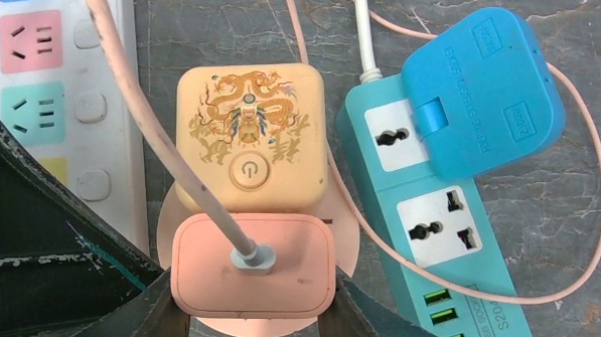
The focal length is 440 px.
[request] If you extend the line from the peach-pink plug at pixel x=253, y=266 through the blue plug at pixel x=479, y=90 beyond the blue plug at pixel x=479, y=90, does it keep heading left or right horizontally?
[reply] Right
[request] Cropping away the lower part of the picture bit by bit, which of the teal strip at pixel x=439, y=240 or the blue plug at pixel x=479, y=90 is the last to remain?
[reply] The blue plug
[request] For an arm entering from the right edge of the camera's view, which of the teal strip at pixel x=439, y=240 or the peach-pink plug at pixel x=253, y=266 is first in line?
[reply] The teal strip
[request] Sideways bump of the blue plug at pixel x=479, y=90 with the gripper: leading edge is right or left, camera view?
[reply] Right
[request] If the items were numbered upward starting from the bottom of the picture, which of the peach-pink plug at pixel x=253, y=266 or the yellow dragon-print cube at pixel x=248, y=130 gets the larger number?
[reply] The yellow dragon-print cube
